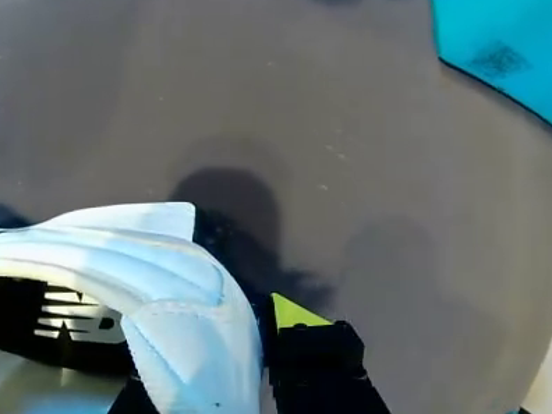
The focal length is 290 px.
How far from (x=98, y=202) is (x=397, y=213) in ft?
0.645

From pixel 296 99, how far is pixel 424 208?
0.119 m

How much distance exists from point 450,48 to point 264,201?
191 millimetres

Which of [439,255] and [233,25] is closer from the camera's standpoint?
[233,25]

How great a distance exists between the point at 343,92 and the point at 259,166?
75 millimetres

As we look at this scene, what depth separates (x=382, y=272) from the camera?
191 mm

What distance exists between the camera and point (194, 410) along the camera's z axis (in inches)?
2.05

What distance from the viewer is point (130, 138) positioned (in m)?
0.160

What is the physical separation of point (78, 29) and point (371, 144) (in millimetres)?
224

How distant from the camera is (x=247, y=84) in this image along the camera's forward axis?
6.66 inches

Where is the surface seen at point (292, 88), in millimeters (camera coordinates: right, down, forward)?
(11, -74, 174)

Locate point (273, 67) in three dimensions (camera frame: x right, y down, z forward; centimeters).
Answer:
(0.0, -8.8, 17.1)

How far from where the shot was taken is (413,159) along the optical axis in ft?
0.625

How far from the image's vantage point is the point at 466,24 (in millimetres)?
153

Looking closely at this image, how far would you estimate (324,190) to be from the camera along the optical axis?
0.592ft

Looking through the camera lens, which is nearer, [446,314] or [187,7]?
[187,7]

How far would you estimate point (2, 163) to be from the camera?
0.467ft

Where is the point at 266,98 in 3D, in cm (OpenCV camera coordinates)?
(-0.5, -6.7, 17.2)

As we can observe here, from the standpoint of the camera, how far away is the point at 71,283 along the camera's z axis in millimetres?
67

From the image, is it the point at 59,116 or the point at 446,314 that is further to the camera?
the point at 446,314

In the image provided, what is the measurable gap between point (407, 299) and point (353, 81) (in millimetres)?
160
